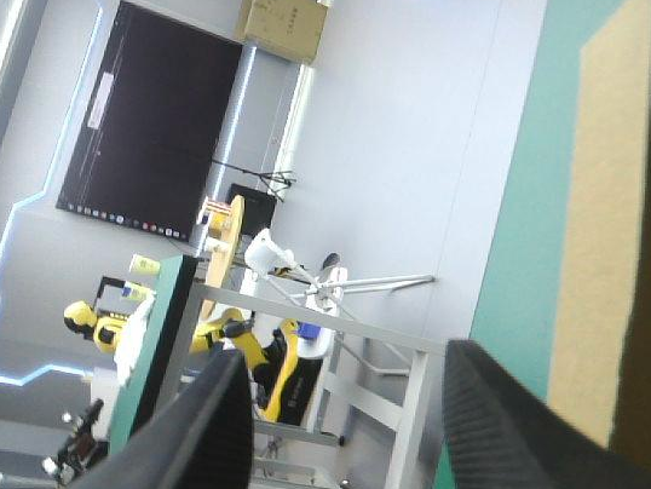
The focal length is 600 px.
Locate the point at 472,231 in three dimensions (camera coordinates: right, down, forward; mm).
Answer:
(564, -49, 2285)

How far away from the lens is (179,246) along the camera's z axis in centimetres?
547.7

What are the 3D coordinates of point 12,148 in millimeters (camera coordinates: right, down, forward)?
(-2662, -824, 5193)

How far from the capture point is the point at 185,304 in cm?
216.4

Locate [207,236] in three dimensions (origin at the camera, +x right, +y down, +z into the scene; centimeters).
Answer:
(-106.9, -7.2, 545.1)

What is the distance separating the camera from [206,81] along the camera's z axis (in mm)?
5558

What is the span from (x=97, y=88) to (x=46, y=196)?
104.5 centimetres

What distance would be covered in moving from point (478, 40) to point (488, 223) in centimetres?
95.3

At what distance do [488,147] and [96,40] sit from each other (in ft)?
14.079

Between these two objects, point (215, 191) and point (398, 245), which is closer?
point (398, 245)

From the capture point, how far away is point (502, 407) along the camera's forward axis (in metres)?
0.089

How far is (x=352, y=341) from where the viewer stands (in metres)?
3.314

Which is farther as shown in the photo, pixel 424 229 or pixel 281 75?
pixel 281 75

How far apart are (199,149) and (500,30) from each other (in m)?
3.591

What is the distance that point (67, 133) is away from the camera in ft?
17.347

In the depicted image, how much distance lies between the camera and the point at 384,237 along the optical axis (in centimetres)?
311.7

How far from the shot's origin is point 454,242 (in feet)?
7.885

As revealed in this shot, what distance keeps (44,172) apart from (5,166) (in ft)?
0.989

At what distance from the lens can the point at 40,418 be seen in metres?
5.200

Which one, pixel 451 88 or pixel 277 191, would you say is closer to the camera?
pixel 451 88

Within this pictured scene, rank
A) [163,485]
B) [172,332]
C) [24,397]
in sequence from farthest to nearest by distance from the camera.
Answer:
[24,397] > [172,332] > [163,485]

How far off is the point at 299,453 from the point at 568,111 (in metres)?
3.294

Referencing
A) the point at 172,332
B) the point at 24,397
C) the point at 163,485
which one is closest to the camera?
the point at 163,485
